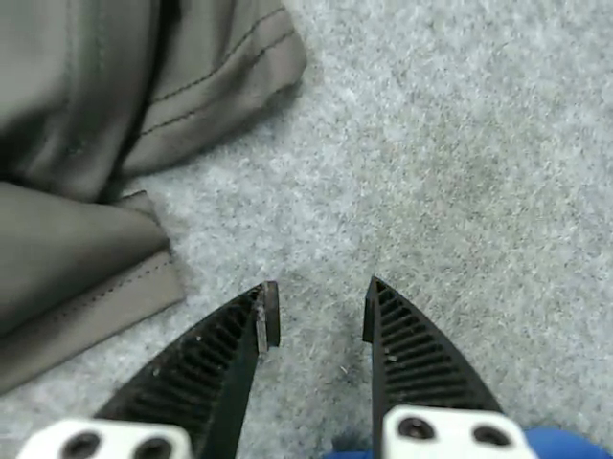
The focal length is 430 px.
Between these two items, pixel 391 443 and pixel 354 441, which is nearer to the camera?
pixel 391 443

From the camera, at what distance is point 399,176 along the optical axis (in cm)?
14.2

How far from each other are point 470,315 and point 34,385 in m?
0.136

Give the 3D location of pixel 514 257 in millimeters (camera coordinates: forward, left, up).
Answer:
(152, -76, -12)

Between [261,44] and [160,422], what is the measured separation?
0.288 feet

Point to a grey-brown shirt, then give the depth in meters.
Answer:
(86, 115), 0.103 meters

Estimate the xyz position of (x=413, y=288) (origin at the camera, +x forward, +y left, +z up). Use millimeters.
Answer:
(144, -39, -22)

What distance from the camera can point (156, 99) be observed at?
113 mm

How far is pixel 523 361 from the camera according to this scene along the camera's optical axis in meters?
0.155

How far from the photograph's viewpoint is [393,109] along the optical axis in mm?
140

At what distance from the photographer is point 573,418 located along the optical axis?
16.1 cm

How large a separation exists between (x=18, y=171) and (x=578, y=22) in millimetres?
184

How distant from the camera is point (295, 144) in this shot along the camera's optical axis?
5.28 inches

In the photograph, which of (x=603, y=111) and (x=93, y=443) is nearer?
(x=93, y=443)

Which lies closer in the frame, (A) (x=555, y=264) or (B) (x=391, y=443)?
(B) (x=391, y=443)

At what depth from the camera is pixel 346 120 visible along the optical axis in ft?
0.450

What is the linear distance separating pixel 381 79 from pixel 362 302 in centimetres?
7.2

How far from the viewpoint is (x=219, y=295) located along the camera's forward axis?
131mm
